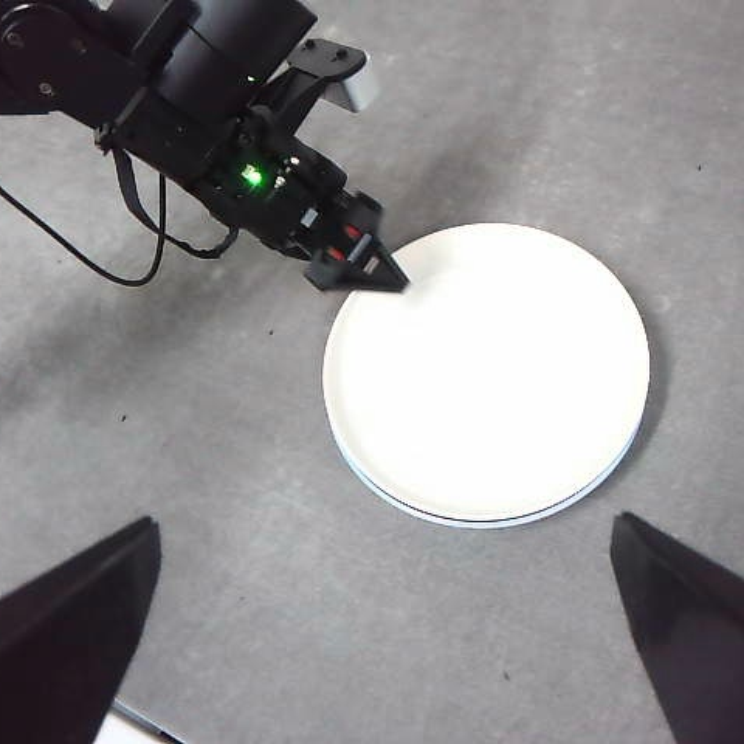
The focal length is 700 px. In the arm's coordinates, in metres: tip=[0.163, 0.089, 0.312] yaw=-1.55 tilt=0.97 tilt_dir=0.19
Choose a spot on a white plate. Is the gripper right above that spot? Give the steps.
White plate: at (485, 388)
Going straight down, the gripper lands at: (519, 733)
Error right in the image ≈ -0.001 m
Error up in the image ≈ 0.203 m
Image right, in the arm's axes = (cos(yaw), sin(yaw)) = (cos(-1.55), sin(-1.55)) = (0.021, -1.000)
Image up, in the arm's axes = (-sin(yaw), cos(yaw)) = (1.000, 0.021)
Move = error right × image right + error up × image up = -0.001 × (0.021, -1.000) + 0.203 × (1.000, 0.021) = (0.203, 0.005) m
Target = tip + move = (0.163, 0.089) + (0.203, 0.005) = (0.366, 0.094) m
Length of the move = √(0.203² + 0.005²) = 0.203 m
Lined up (within 0.02 m)? 0.203 ≥ 0.02, so no
